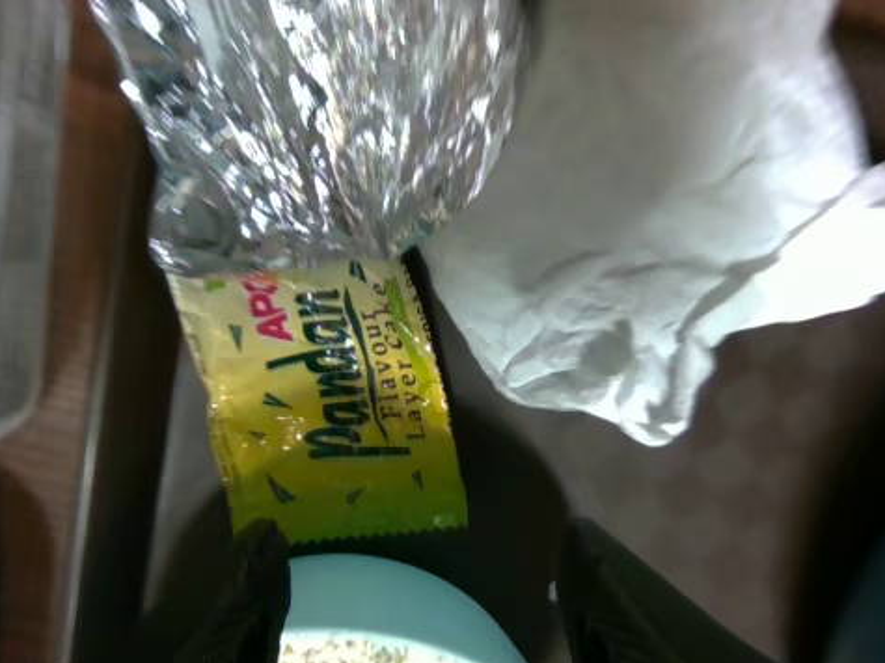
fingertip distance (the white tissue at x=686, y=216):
86 mm.
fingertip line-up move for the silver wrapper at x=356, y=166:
9 mm to the left, 53 mm up.
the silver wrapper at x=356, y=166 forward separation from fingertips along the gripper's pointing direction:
33 mm.
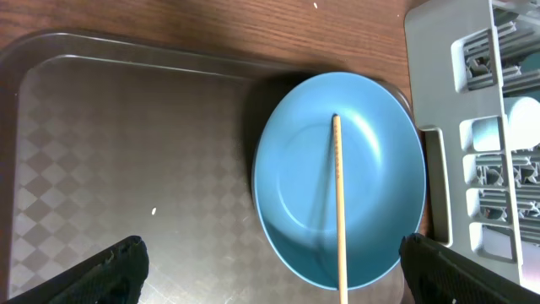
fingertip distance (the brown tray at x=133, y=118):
186 mm.
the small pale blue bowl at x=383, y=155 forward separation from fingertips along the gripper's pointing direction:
216 mm.
